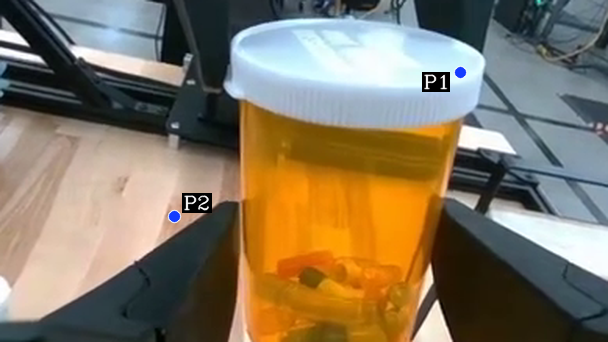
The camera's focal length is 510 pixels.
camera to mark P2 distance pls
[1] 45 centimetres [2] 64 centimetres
[1] 45 centimetres
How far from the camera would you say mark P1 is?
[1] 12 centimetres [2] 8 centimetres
[2] 8 centimetres
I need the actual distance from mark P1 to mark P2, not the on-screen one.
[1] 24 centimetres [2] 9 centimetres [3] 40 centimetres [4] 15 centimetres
[3] 40 centimetres
